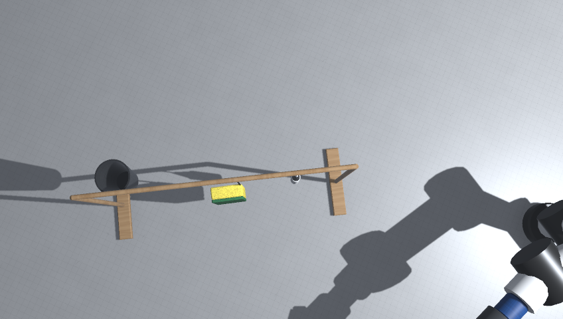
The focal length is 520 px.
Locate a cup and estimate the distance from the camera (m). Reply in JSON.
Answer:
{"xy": [115, 176], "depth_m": 1.024}

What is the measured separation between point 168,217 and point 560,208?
878mm

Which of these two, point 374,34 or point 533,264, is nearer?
point 533,264

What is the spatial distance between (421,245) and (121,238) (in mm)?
706

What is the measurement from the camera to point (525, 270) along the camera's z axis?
2.893ft

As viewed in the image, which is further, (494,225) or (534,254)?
(494,225)

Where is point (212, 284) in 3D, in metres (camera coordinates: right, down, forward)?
(-0.162, 0.292, 1.210)

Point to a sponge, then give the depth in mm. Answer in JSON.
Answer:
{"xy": [228, 194], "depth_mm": 1033}

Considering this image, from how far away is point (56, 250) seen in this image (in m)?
1.216

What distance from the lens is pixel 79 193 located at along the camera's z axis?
1.234 m

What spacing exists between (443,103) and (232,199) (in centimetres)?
59.3

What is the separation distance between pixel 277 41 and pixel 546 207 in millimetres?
745

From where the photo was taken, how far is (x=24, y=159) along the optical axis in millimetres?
1243

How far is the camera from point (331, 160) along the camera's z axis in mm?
1240

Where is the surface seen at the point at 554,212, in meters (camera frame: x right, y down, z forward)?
(0.588, 0.115, 1.116)

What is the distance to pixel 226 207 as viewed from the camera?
1.234m

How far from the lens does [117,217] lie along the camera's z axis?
1218 millimetres

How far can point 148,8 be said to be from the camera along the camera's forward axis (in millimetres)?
1296
